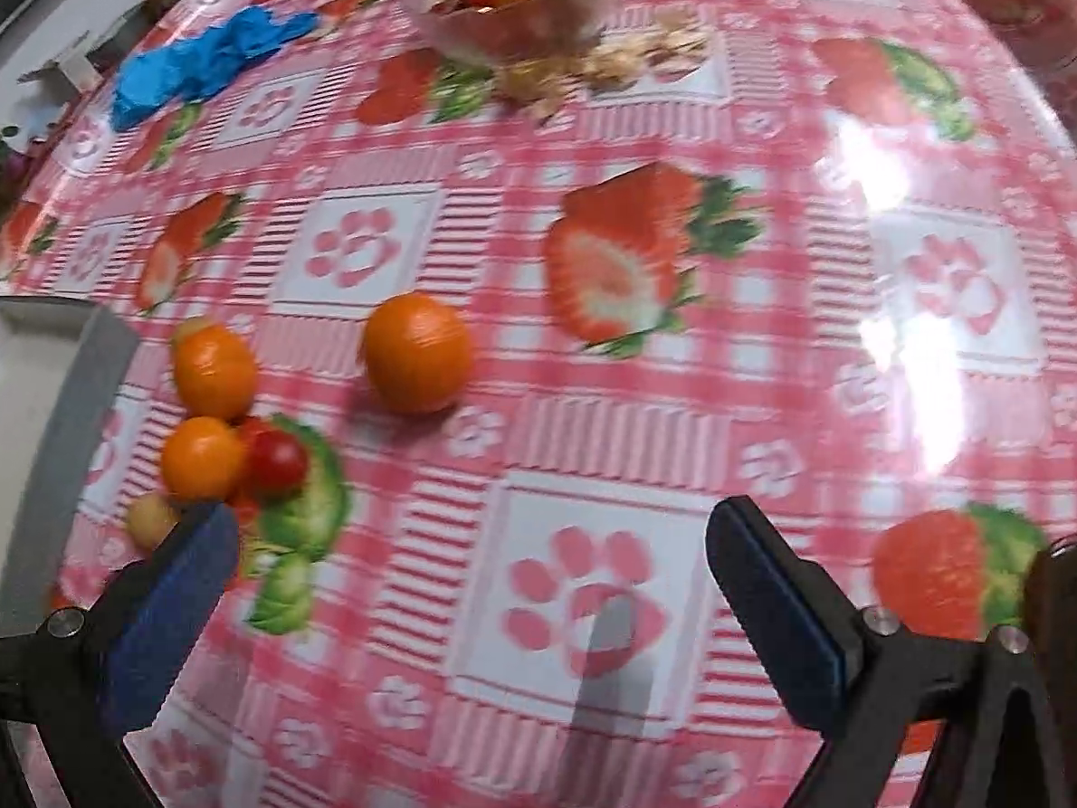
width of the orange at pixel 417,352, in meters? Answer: 0.035 m.
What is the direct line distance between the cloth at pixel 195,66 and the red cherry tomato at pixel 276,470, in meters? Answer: 0.405 m.
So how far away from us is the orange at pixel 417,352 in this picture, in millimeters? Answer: 166 mm.
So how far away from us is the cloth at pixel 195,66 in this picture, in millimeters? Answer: 404 mm.
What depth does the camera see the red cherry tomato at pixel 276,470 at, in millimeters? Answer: 183 mm.
